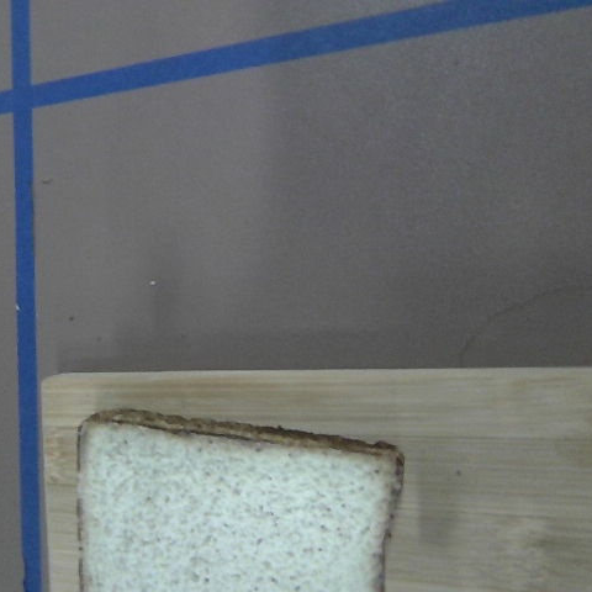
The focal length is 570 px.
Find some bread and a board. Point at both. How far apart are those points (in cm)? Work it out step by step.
Bread: at (195, 505), depth ≈ 18.4 cm
Board: at (502, 508), depth ≈ 16.8 cm
Offset across the image ≈ 9.1 cm
Depth offset = 18.4 - 16.8 = 1.6 cm
Total distance = √(offset across the image² + depth offset²) = √(9.1² + 1.6²) = 9.2 cm
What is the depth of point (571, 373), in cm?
16.3
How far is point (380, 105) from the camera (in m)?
0.20
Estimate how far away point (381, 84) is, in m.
0.20
